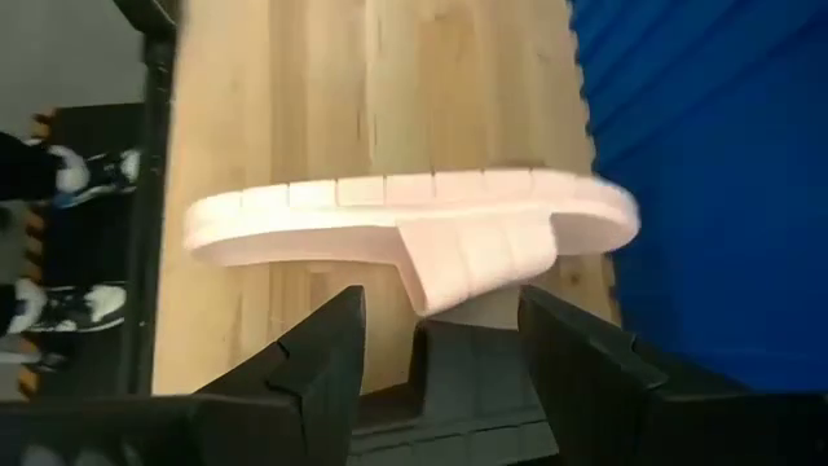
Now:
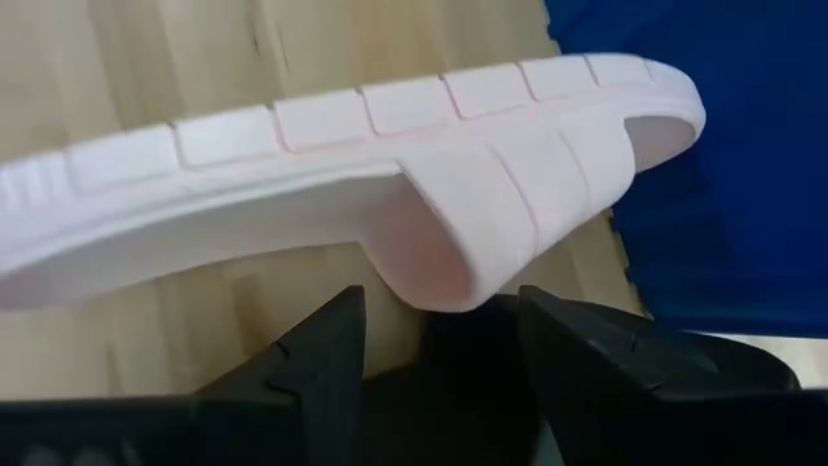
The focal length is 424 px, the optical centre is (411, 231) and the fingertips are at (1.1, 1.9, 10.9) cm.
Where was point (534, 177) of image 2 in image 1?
[474, 243]
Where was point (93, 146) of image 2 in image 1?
[253, 190]
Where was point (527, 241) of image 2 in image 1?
[458, 282]
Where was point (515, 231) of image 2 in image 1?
[452, 274]
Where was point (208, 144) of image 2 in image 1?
[302, 197]
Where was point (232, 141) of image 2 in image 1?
[313, 197]
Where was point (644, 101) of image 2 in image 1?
[569, 203]
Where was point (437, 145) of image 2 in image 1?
[420, 215]
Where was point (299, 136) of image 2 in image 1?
[346, 199]
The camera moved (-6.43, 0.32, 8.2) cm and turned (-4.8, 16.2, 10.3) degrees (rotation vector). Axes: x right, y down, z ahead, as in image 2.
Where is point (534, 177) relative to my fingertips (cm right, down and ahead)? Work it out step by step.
In image 1: (474, 243)
Lens distortion: small
Corrected for the turn = (474, 243) rotated by (4.8, -16.2, -10.3) degrees = (352, 207)
Shift in x = 352 - 534 = -182 px
Pixels from centre = 352 - 411 = -59 px
Depth = (focal length * move right - pixels from centre * move ahead) / shift = (424 * (-6.43) - (-59) * 8.2) / (-182) = (-2726.32 - (-483.8)) / (-182) = -2242.52 / (-182) = 12.3 cm
Right of the camera = (x - centre x) * depth / focal length = (534 - 411) * 12.3 / 424 = 3.6 cm
Down from the camera = (y - centre y) * depth / focal length = (177 - 231) * 12.3 / 424 = -1.6 cm
Offset = (right, down, depth) - fingertips = (3.6, -1.6, 12.3) - (1.1, 1.9, 10.9) = (2.5, -3.5, 1.4) cm
Would the fingertips close on that exact spot? no
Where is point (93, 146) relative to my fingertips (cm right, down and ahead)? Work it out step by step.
In image 1: (253, 190)
Lens distortion: small
Corrected for the turn = (253, 190) rotated by (4.8, -16.2, -10.3) degrees = (84, 190)
Shift in y = 190 - 146 = 44 px
Pixels from centre = 190 - 231 = -41 px
Depth = (focal length * move down - pixels from centre * move ahead) / shift = (424 * 0.32 - (-41) * 8.2) / 44 = (135.68 - (-336.2)) / 44 = 471.88 / 44 = 10.7 cm
Right of the camera = (x - centre x) * depth / focal length = (93 - 411) * 10.7 / 424 = -8.0 cm
Down from the camera = (y - centre y) * depth / focal length = (146 - 231) * 10.7 / 424 = -2.1 cm
Offset = (right, down, depth) - fingertips = (-8.0, -2.1, 10.7) - (1.1, 1.9, 10.9) = (-9.1, -4.0, -0.2) cm
Would the fingertips close on that exact spot? no
